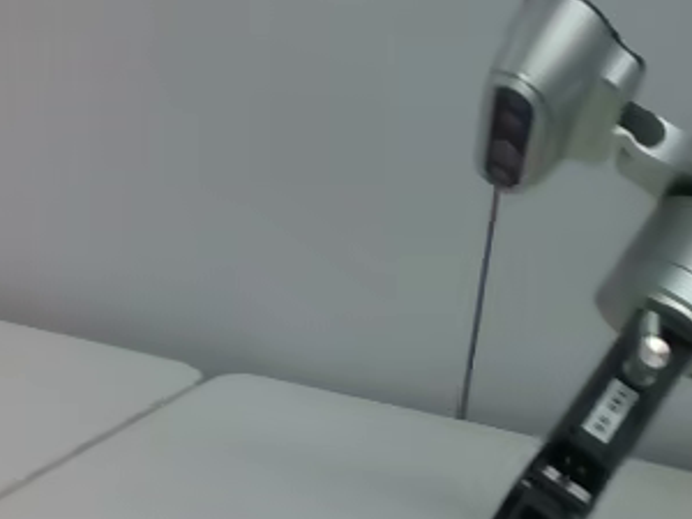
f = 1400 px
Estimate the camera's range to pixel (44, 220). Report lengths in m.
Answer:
Somewhere near 0.97 meters.
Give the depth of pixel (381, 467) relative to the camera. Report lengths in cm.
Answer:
About 79 centimeters.
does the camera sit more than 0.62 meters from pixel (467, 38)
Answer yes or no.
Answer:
yes
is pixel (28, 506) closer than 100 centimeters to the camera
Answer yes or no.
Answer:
yes
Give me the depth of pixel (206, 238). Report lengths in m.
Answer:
Close to 0.94 meters.
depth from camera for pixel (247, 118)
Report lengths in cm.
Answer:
About 92 centimeters.
